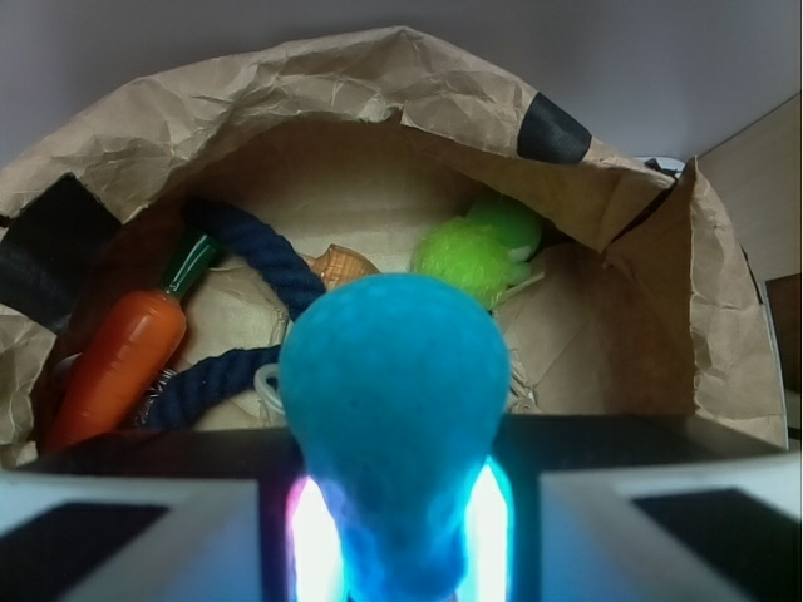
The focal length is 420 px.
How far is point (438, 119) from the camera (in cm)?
13.2
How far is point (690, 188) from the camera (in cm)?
10.2
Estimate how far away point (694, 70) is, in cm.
16.3
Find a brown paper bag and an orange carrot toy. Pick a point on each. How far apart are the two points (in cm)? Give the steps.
Brown paper bag: at (353, 141), depth ~ 16.7 cm
Orange carrot toy: at (143, 329), depth ~ 16.4 cm
Offset in the image plane ~ 11.4 cm
Depth offset = 16.7 - 16.4 = 0.3 cm
Total distance = sqrt(offset in the image plane**2 + depth offset**2) = sqrt(11.4**2 + 0.3**2) = 11.4 cm
